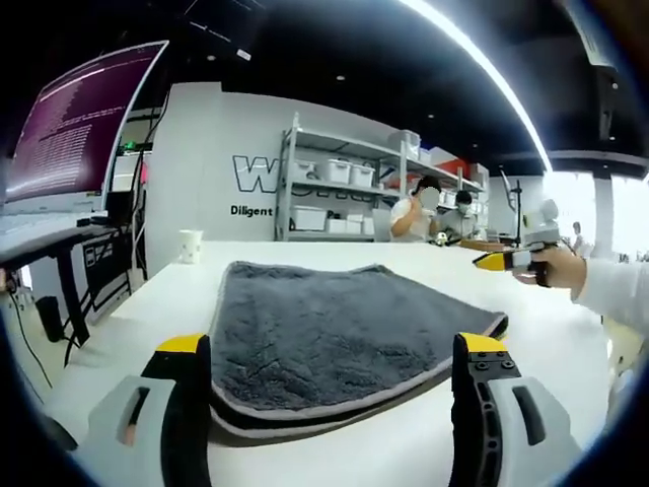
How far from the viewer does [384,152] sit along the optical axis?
267.0cm

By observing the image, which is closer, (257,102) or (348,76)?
(348,76)

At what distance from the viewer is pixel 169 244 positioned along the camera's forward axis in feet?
6.744

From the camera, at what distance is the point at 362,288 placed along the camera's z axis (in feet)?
1.243

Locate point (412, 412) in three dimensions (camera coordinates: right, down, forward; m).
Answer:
(0.062, 0.125, 0.111)

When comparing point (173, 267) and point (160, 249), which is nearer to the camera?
point (173, 267)

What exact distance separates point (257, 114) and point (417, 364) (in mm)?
3089

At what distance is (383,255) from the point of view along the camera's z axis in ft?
2.685

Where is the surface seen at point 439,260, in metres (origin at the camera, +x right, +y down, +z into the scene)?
(0.442, 0.070, 0.768)

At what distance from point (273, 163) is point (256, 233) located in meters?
0.946

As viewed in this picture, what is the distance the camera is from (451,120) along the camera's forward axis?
9.135 ft

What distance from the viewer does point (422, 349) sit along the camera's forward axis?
0.616 feet

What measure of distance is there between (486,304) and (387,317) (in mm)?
217

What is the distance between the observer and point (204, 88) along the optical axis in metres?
1.898

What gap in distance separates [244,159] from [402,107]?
8.035ft

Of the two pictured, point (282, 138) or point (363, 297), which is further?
point (282, 138)

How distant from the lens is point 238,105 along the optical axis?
226.2cm

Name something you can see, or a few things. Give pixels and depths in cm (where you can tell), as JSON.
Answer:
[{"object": "folded grey towel", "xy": [344, 340], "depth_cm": 21.1}, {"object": "white table", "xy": [425, 266]}, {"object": "paper cup", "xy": [190, 245], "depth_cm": 47.3}]
